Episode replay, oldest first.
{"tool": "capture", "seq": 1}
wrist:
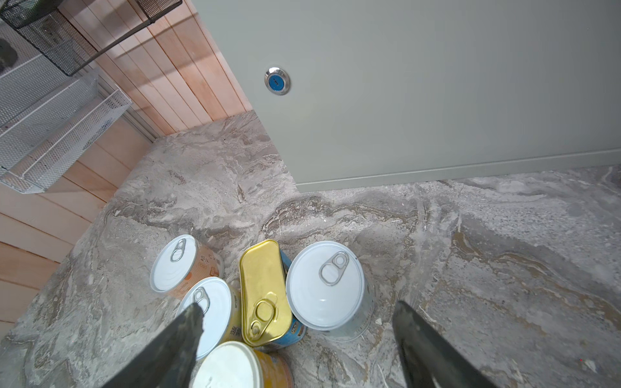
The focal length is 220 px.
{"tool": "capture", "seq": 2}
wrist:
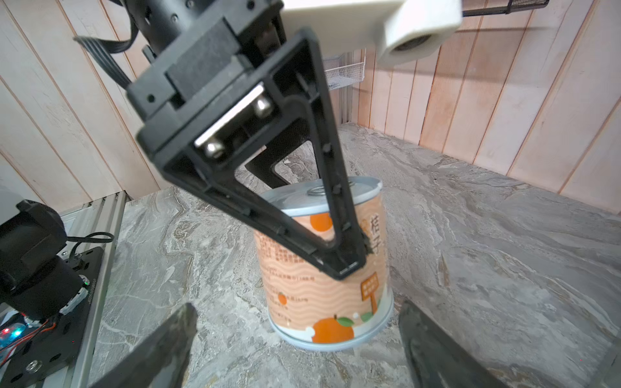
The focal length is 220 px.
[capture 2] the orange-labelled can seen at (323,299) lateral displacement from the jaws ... 0.5 in right
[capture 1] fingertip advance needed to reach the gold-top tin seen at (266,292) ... 3.9 in
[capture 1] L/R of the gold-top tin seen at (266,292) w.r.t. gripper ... left
